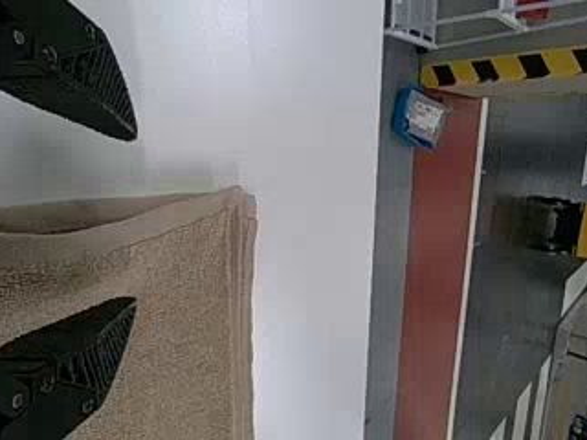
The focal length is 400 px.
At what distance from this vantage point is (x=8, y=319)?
0.18 meters

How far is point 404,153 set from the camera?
1.96 m

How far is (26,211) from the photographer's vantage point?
182 millimetres

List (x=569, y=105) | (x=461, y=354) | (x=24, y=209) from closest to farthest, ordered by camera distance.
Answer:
(x=24, y=209) < (x=461, y=354) < (x=569, y=105)

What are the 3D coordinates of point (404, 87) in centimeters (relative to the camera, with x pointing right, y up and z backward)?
(52.0, 62.5, -186.9)

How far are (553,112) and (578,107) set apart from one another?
1165mm

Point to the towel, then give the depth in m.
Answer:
[189, 303], 0.245 m

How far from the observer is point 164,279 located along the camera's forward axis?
22.7 cm

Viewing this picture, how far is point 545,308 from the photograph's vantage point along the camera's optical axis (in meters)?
4.97

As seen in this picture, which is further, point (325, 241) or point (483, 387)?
point (483, 387)

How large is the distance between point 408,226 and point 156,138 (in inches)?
78.67

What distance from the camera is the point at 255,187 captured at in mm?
284

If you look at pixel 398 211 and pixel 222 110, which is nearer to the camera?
pixel 222 110

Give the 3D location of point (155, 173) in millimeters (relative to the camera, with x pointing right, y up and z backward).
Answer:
(-81, 27, -231)

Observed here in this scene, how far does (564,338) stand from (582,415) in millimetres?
4131

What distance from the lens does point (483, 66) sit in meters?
1.76

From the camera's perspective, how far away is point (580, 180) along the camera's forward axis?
5358mm

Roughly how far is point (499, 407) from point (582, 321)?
3.50 metres
